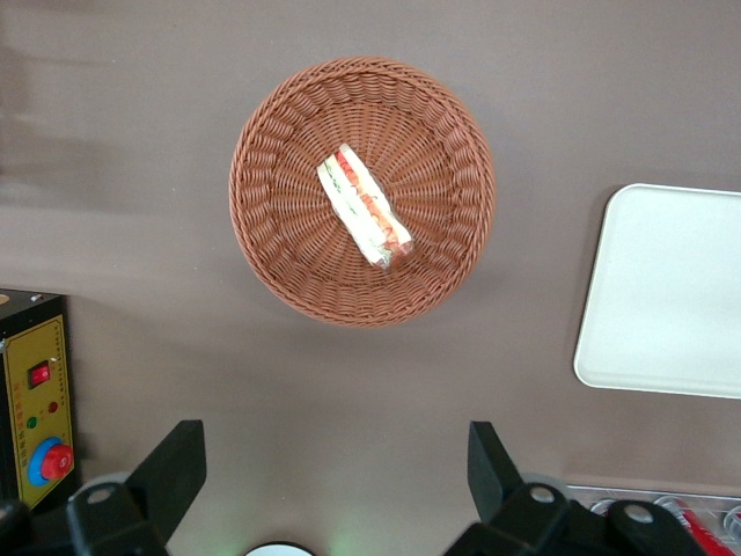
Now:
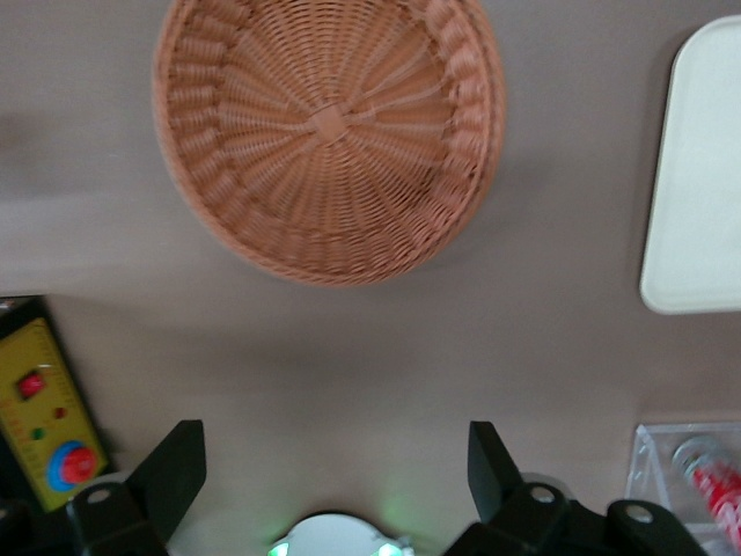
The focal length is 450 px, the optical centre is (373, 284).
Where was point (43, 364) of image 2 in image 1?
[53, 357]
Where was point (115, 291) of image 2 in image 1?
[138, 302]
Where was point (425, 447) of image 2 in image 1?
[383, 485]
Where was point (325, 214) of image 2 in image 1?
[341, 267]
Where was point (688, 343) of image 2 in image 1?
[605, 416]
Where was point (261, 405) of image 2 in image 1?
[242, 427]
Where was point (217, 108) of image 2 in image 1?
[274, 171]
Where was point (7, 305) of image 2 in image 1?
[36, 298]
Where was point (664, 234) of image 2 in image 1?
[593, 325]
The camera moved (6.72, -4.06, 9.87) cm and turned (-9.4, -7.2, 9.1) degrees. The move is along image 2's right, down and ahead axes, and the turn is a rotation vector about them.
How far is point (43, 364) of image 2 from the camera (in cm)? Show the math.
Same point in image 1: (53, 357)
Lens distortion: small
With the camera's turn undone = (53, 357) rotated by (9.4, 7.2, -9.1) degrees = (145, 321)
Parallax in x = 145 - 43 = 102 px
Pixels from centre = 145 - 373 = -228 px
Depth = (focal length * move right - pixels from centre * move ahead) / parallax = (450 * 6.72 - (-228) * 9.87) / 102 = (3024 - (-2250.36)) / 102 = 5274.36 / 102 = 51.7 cm
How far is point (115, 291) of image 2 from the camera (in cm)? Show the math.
Same point in image 1: (138, 302)
Lens distortion: small
With the camera's turn undone = (138, 302) rotated by (9.4, 7.2, -9.1) degrees = (205, 260)
Parallax in x = 205 - 115 = 90 px
Pixels from centre = 205 - 373 = -168 px
Depth = (focal length * move right - pixels from centre * move ahead) / parallax = (450 * 6.72 - (-168) * 9.87) / 90 = (3024 - (-1658.16)) / 90 = 4682.16 / 90 = 52.0 cm
